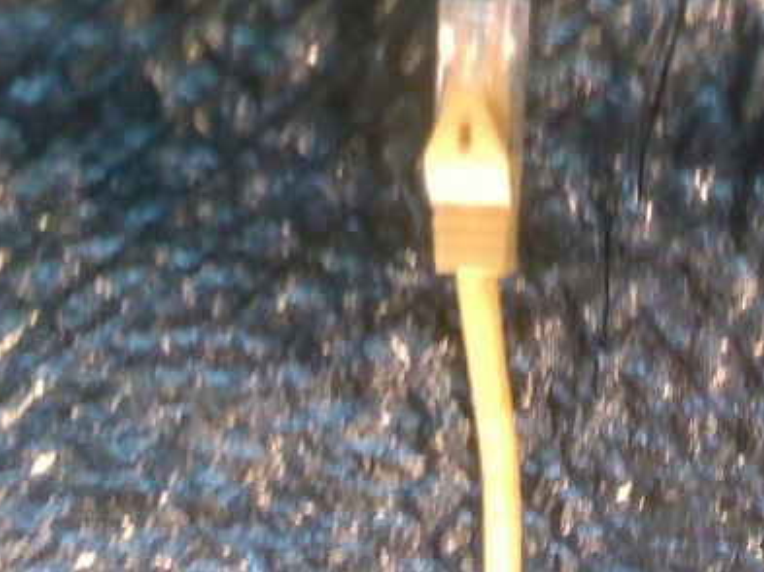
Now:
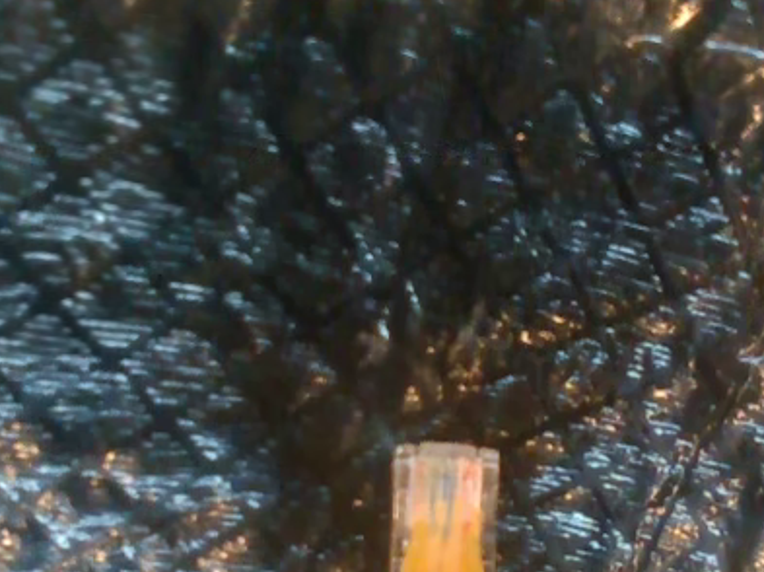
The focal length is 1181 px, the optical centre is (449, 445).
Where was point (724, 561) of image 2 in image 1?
[729, 104]
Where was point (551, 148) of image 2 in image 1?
out of view
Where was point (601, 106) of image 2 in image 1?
out of view
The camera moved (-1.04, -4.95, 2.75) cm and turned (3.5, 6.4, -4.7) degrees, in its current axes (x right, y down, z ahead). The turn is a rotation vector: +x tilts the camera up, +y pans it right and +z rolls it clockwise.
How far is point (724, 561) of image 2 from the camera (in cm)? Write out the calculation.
Same point in image 1: (729, 104)
Lens distortion: small
Without the rotation = (729, 104) rotated by (-3.5, -6.4, 4.7) degrees = (613, 205)
Shift in y = 205 - 561 = -356 px
Pixels from centre = 205 - 445 = -240 px
Depth = (focal length * move down - pixels from centre * move ahead) / shift = (1181 * (-4.95) - (-240) * 2.75) / (-356) = (-5845.95 - (-660)) / (-356) = -5185.95 / (-356) = 14.6 cm
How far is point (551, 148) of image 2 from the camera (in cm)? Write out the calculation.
Same point in image 1: out of view, so can't triangulate
Estimated depth: about 11.7 cm
